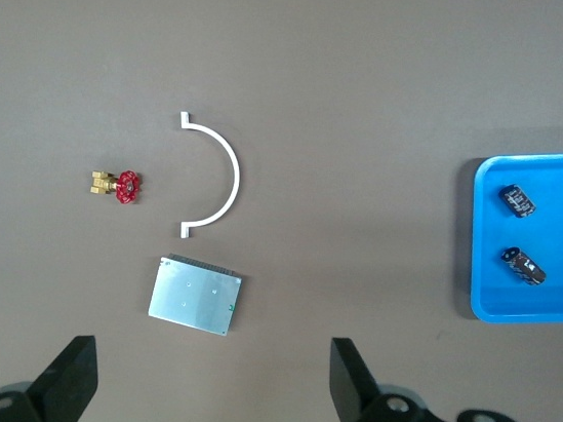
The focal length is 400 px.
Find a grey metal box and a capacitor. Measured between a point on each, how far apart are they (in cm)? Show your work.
Grey metal box: at (195, 294), depth ≈ 62.6 cm
Capacitor: at (518, 261), depth ≈ 61.3 cm
Gap in the image plane ≈ 50.6 cm
Depth gap = 62.6 − 61.3 = 1.3 cm
Total distance = √(gap in the image plane² + depth gap²) = √(50.6² + 1.3²) = 50.6 cm
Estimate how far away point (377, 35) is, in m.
0.612
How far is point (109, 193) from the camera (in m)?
0.648
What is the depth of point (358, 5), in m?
0.608
